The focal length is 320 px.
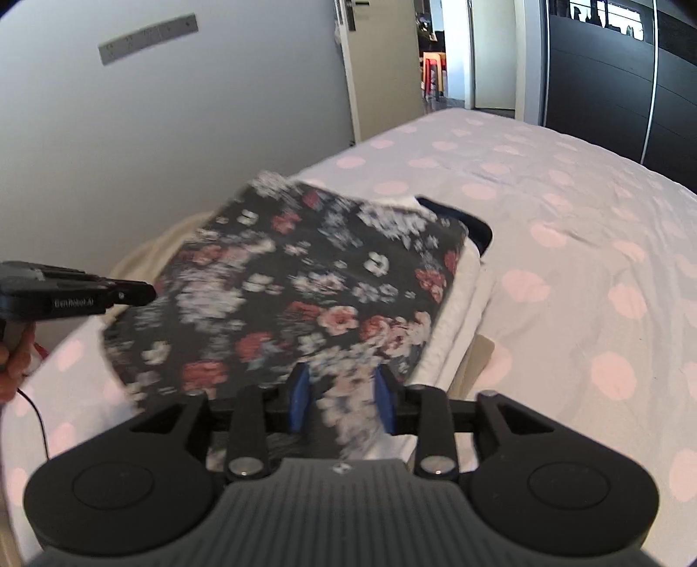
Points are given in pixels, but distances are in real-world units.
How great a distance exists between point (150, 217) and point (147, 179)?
0.163 metres

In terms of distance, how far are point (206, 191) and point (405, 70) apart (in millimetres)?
1469

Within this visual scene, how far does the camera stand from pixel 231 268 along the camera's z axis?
258mm

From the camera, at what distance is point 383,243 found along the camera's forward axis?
27.9 centimetres

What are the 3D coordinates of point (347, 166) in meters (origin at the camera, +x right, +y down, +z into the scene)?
(0.005, -0.310, 0.762)

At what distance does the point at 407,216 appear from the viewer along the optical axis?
299 millimetres

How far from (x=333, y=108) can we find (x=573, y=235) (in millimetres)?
1476

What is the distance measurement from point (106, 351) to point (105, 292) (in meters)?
0.052

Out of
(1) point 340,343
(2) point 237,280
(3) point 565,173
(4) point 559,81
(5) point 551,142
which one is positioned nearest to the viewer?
(1) point 340,343

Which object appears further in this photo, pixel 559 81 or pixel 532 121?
pixel 532 121

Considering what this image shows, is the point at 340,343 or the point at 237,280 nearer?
the point at 340,343

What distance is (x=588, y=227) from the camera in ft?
1.642

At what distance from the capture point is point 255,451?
2.39 inches

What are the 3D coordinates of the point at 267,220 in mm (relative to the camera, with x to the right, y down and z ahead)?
(-75, -69, 301)

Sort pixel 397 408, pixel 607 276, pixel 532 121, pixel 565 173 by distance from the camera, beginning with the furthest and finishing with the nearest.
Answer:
pixel 532 121 → pixel 565 173 → pixel 607 276 → pixel 397 408

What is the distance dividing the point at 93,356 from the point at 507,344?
0.650 m

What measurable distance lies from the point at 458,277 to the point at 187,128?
1.275m

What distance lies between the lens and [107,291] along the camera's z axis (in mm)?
180

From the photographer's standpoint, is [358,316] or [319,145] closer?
[358,316]

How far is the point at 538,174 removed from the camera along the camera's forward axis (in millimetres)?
659

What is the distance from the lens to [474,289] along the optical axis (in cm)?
29.3

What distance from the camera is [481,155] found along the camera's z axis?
75.0cm

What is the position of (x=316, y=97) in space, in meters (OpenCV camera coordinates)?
(-0.148, -0.997, 1.454)
